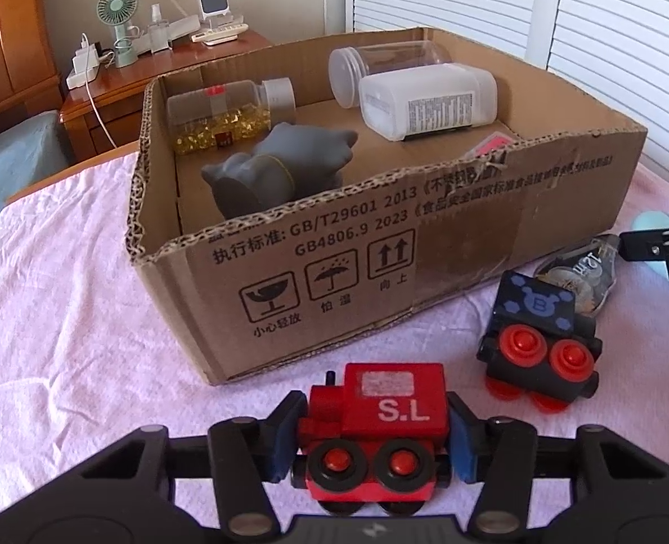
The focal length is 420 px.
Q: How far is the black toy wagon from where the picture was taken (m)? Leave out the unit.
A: 0.146
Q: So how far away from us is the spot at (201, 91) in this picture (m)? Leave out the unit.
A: 0.274
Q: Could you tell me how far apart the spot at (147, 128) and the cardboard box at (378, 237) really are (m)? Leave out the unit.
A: 0.153
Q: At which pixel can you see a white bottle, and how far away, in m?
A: (427, 100), 0.257 m
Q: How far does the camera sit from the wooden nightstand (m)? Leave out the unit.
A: 0.755
